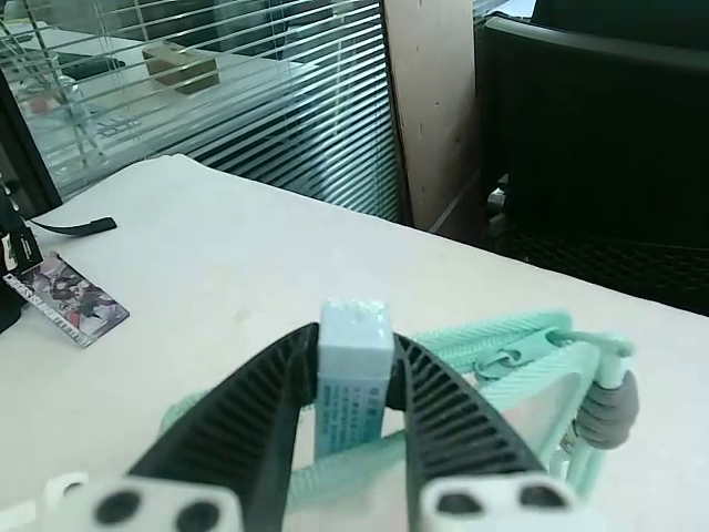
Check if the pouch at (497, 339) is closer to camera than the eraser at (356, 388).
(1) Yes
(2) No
(2)
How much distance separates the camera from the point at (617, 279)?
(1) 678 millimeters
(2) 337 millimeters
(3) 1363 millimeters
(1)
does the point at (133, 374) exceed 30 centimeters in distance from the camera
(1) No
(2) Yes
(2)
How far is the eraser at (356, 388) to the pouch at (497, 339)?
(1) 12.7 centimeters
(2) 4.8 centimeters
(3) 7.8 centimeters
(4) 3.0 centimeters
(3)
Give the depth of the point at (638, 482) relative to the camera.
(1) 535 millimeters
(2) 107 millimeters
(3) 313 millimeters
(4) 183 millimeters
(3)
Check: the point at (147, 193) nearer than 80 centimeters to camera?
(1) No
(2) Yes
(2)
